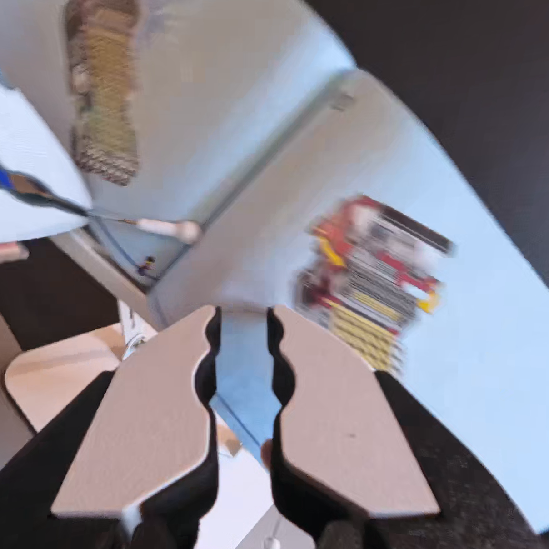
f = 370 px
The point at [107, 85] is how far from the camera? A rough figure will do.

0.18 metres

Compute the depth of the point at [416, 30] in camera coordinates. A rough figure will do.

0.15 metres

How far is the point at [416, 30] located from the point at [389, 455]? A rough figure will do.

0.15 metres

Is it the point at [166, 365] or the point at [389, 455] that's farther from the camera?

The point at [166, 365]

